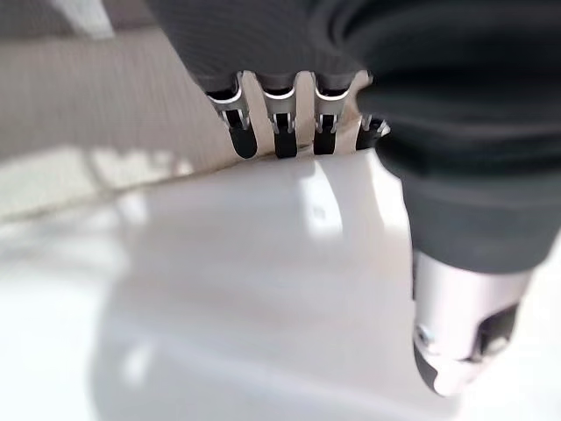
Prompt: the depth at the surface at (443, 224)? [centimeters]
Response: Approx. 6.1 cm.

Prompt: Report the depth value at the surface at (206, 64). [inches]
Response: Approx. 3.3 in.

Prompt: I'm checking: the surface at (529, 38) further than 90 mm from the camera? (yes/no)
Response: No.

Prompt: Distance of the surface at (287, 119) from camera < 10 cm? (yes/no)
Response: No.

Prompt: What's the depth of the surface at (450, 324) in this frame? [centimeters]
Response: Approx. 7.4 cm.

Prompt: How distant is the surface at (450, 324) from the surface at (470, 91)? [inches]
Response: Approx. 2.3 in.

